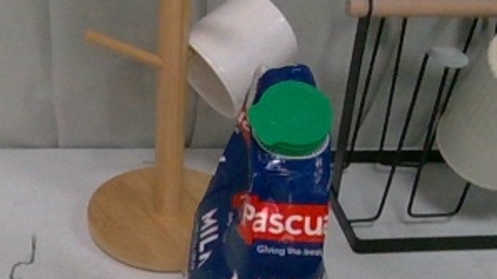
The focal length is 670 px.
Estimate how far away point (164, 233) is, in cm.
49.9
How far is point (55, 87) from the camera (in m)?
0.565
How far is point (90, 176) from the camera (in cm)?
58.8
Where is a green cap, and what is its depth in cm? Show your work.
Position in the image: (291, 116)
Opposite edges: (264, 94), (320, 144)
Span in pixels = sqrt((320 - 264)^2 + (144 - 94)^2) = 75 px
Real span ≈ 3.0 cm
Distance from the camera = focal length * real span / span in pixels = 670 * 3.0 / 75 = 26.8 cm
